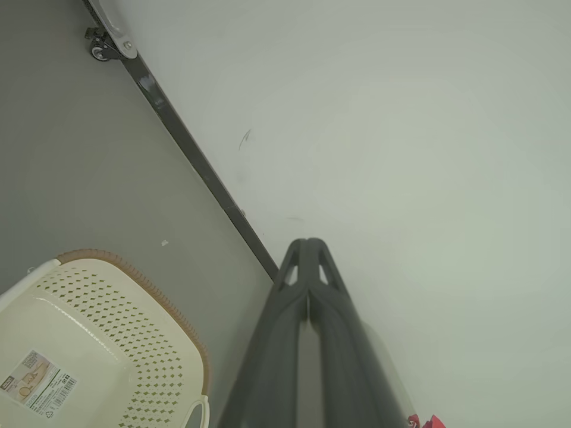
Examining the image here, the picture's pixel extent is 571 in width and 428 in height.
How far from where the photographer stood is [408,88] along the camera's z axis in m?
0.57

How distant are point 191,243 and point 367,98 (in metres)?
0.52

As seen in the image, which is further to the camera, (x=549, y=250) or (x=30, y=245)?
(x=549, y=250)

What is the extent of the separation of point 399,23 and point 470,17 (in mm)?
126

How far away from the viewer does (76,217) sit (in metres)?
0.50

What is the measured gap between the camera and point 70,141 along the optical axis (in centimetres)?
52.4

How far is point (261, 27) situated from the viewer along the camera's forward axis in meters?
0.57

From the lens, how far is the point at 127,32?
0.60 m

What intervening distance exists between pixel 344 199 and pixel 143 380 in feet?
1.84

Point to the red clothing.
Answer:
[429, 422]

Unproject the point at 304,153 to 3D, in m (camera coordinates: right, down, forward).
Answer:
(0.049, -0.147, 0.707)

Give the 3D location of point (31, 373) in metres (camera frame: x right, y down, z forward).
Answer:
(-0.325, 0.204, 0.385)

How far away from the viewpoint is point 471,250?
74.9 cm

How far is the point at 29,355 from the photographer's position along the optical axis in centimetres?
39.0

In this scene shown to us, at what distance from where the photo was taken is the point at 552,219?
2.104 feet

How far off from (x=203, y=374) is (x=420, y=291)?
693 mm

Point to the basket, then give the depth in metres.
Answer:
(129,332), 0.458 metres

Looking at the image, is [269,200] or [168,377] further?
[269,200]
